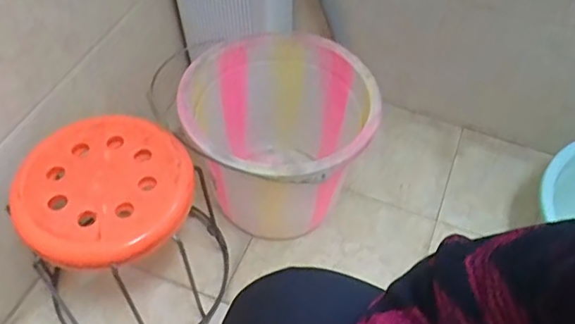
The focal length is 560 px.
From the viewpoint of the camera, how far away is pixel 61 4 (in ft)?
2.641

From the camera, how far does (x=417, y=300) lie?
333 mm

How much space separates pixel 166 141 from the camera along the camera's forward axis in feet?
2.525

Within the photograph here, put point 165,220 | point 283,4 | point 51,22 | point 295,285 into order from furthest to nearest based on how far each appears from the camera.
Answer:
point 283,4
point 51,22
point 165,220
point 295,285

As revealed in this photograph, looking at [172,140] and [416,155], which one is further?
[416,155]

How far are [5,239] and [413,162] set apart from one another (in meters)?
0.747

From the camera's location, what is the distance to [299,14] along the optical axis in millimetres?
1119

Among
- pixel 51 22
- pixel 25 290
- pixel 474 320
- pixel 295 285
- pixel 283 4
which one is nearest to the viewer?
pixel 474 320

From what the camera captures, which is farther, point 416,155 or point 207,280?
point 416,155

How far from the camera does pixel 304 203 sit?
0.940m

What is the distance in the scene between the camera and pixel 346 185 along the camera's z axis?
105.8cm

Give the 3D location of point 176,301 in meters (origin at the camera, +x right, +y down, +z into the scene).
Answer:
(-0.188, 0.236, 0.943)

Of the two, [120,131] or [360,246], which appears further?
[360,246]

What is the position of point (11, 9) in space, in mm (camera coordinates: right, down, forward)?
(-358, -198, 722)

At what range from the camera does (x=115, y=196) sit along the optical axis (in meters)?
0.714

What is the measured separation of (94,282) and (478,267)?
2.473ft

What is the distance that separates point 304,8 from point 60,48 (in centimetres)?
47.6

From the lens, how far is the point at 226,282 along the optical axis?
3.154 feet

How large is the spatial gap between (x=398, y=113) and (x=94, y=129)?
24.80 inches

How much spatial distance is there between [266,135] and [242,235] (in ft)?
0.681

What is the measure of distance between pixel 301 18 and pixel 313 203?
0.405 metres

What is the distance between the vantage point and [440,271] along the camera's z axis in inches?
13.10

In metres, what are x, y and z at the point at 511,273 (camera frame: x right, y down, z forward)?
(0.119, 0.059, 0.295)
